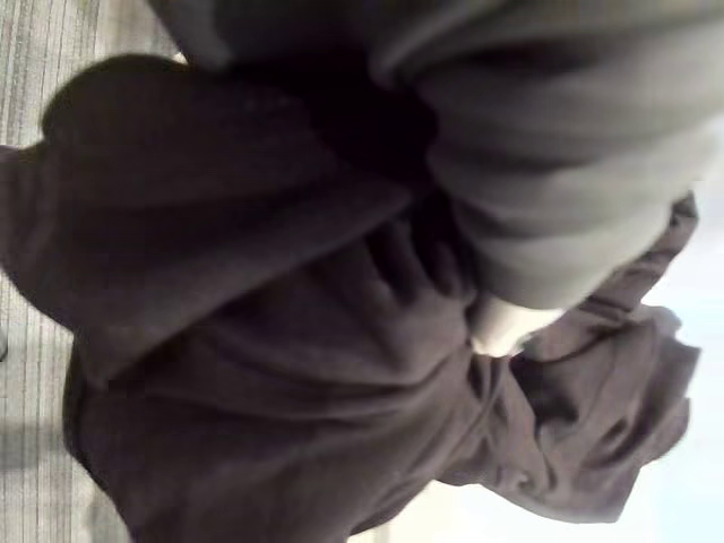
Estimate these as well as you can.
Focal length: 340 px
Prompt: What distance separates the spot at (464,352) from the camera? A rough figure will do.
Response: 9 centimetres.

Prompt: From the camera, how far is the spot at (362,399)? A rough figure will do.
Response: 8 centimetres.

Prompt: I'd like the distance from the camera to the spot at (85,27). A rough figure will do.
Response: 53 centimetres.

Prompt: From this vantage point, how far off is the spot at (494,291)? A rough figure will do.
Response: 8 centimetres.

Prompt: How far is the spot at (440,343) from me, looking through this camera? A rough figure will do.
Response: 8 centimetres.

